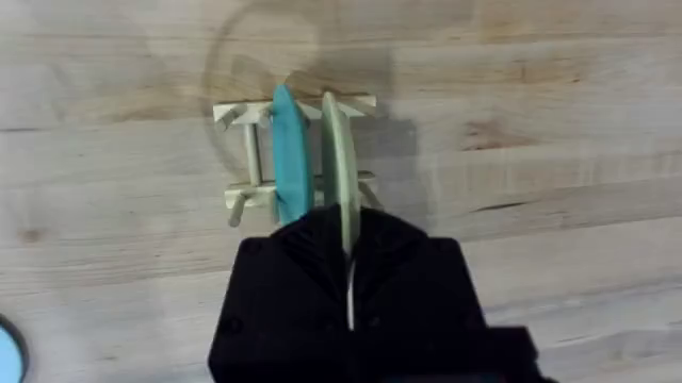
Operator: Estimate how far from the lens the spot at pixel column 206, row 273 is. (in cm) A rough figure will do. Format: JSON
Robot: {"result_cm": 34}
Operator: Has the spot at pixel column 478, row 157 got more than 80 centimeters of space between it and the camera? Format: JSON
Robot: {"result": false}
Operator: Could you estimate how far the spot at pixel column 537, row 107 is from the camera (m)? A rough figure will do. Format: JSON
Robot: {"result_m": 0.35}
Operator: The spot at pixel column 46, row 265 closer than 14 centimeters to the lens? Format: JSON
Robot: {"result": false}
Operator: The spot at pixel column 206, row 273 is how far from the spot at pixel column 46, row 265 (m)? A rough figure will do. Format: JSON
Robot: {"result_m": 0.13}
